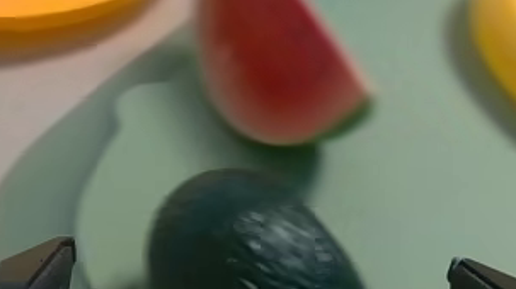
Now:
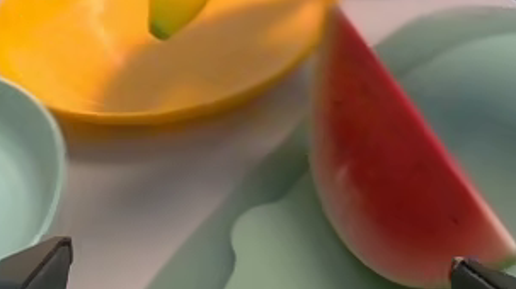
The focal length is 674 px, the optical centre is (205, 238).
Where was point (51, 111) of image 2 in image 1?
out of view
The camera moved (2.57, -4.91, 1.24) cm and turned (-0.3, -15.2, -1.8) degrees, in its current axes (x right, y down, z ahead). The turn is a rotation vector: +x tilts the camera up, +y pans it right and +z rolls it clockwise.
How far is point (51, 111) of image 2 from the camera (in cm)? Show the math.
Match in image 1: out of view, so can't triangulate
Depth by eye ~ 33.5 cm
